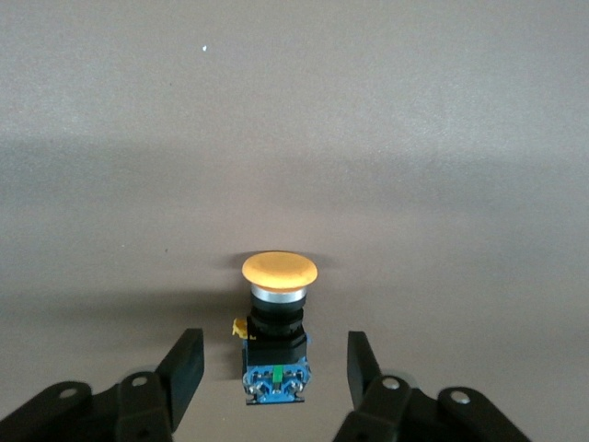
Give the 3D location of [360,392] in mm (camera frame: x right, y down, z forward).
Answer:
(22, 58, 123)

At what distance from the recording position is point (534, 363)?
0.25 m

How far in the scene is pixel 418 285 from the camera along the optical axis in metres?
0.22

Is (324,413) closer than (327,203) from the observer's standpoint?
No

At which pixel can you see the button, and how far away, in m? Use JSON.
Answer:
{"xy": [278, 271], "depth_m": 0.181}

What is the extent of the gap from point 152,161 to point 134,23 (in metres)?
0.07

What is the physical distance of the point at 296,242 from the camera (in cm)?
20.5

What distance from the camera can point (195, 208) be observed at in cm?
19.2

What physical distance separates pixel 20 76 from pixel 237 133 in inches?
4.07

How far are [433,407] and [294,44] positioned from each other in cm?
17.1

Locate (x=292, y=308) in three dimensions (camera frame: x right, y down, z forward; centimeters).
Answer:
(-0.3, 4.3, 18.3)

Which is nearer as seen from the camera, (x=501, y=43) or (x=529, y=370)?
(x=501, y=43)

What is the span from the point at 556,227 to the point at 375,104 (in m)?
0.15

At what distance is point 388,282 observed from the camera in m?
0.22

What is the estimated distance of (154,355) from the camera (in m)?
0.21

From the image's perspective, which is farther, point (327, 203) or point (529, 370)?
point (529, 370)

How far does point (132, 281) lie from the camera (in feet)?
0.64

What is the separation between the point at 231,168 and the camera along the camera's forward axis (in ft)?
0.62
